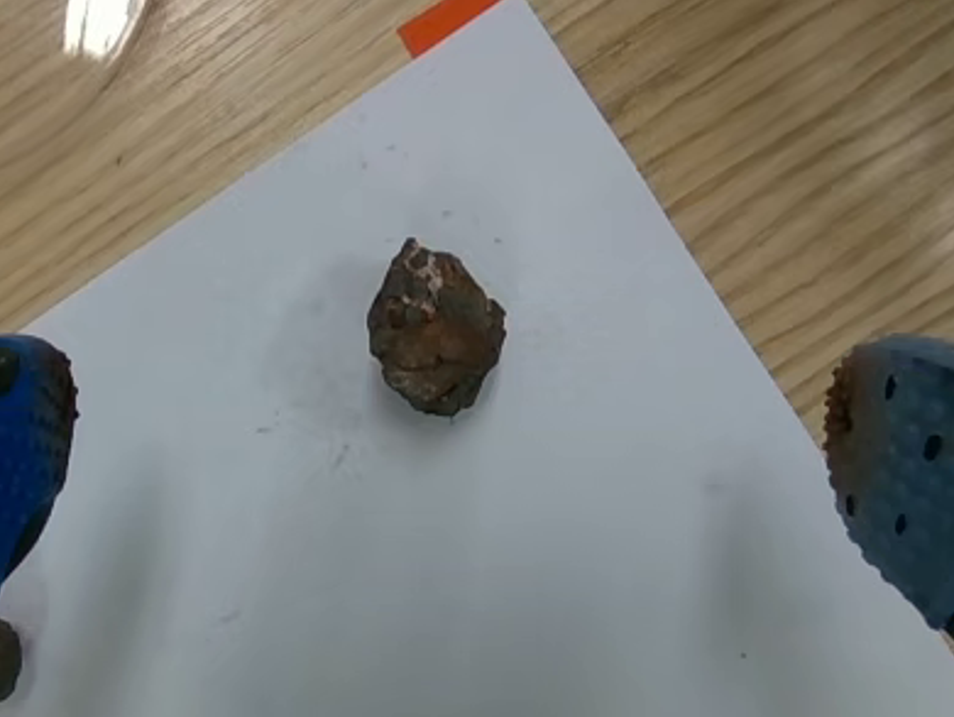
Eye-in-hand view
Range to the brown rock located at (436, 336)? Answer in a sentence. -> Measured from the camera, the brown rock located at (436, 336) is 5.6 inches away.
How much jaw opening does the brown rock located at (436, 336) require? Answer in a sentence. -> To grasp the brown rock located at (436, 336), the gripper must open about 0.8 inches.
